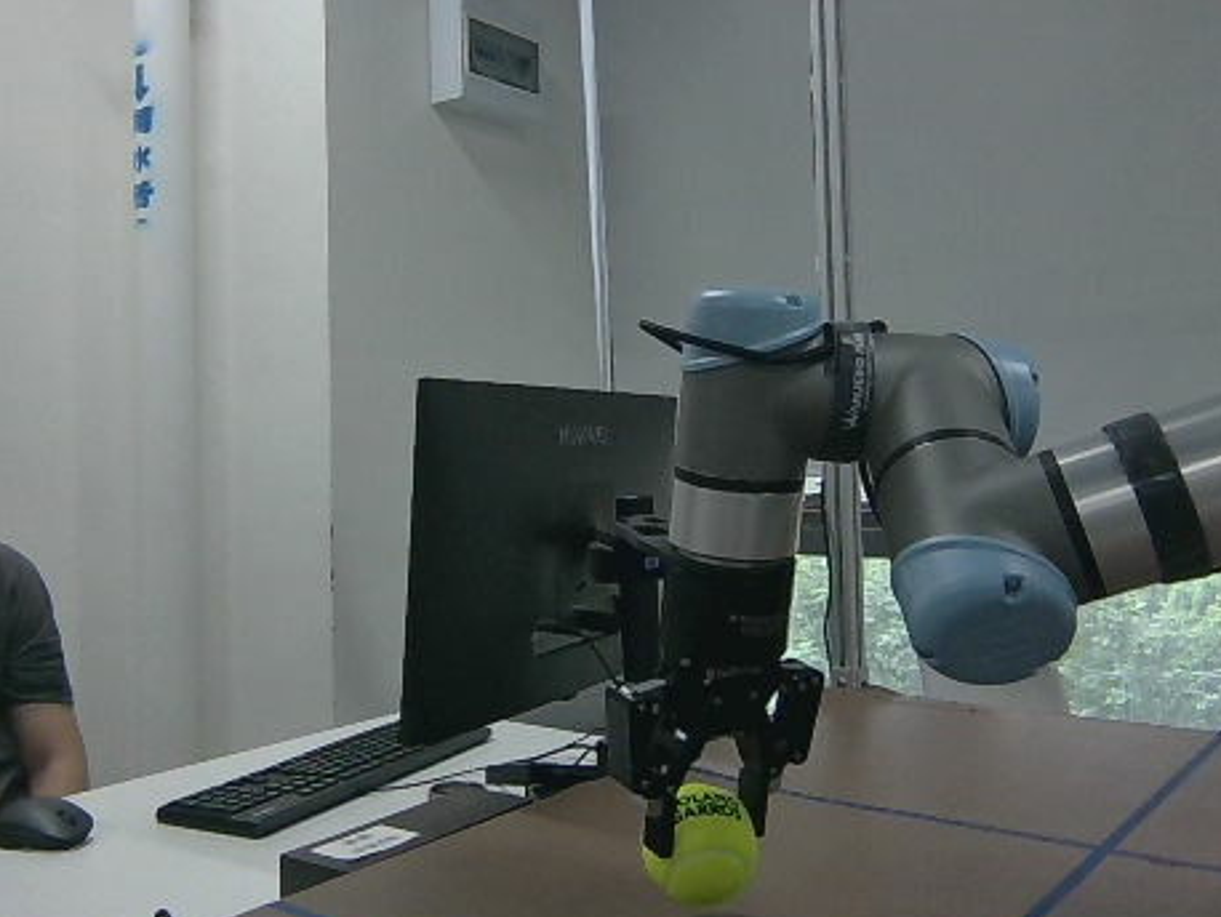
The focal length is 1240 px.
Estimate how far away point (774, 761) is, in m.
0.737
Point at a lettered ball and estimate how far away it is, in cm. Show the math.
Location: (715, 854)
Edge pixels: (674, 898), (737, 800)
Apparent size = √((737 - 674)² + (898 - 800)²) = 117 px
Actual size ≈ 6.7 cm
Distance = focal length · actual size / apparent size = 1240 · 6.7 / 117 = 71.0 cm
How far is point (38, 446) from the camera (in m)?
2.653
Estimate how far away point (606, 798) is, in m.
0.996
